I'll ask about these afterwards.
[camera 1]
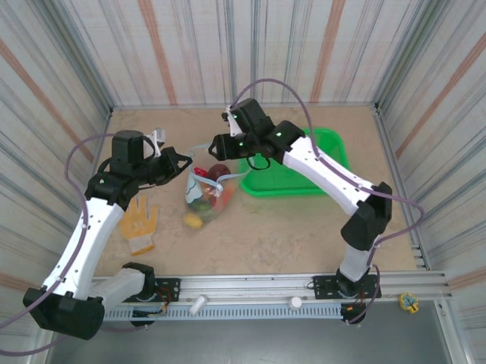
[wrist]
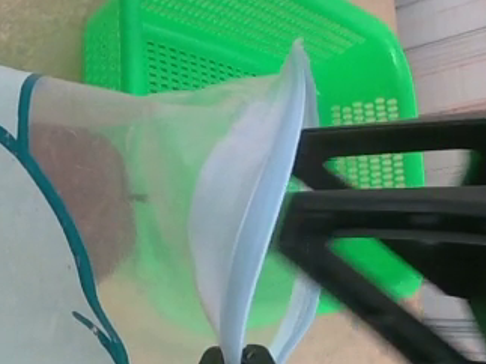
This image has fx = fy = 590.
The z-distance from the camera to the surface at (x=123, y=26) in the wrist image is 33 centimeters.
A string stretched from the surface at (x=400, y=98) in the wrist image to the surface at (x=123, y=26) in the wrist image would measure 36 centimeters.
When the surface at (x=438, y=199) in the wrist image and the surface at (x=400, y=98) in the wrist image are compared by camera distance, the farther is the surface at (x=400, y=98) in the wrist image.
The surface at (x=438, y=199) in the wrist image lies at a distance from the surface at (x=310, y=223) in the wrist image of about 3 centimeters.
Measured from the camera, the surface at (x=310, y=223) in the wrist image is 14 centimeters away.
